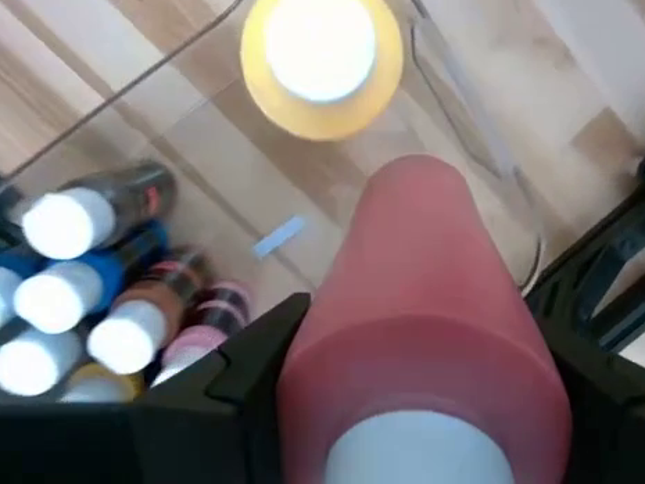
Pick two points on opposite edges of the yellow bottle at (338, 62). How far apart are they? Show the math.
True span ≈ 4.8 cm
Edges: (242, 62), (402, 62)
Span in the image = 402 − 242 = 160 px
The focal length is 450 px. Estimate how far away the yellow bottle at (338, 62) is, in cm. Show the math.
Distance = focal length × true span / span in the image = 450 × 4.8 / 160 = 13.5 cm
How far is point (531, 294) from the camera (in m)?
0.296
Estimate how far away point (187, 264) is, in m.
0.260
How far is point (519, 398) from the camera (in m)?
0.065
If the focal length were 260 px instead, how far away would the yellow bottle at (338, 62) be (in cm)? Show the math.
Distance = focal length × true span / span in the image = 260 × 4.8 / 160 = 7.8 cm
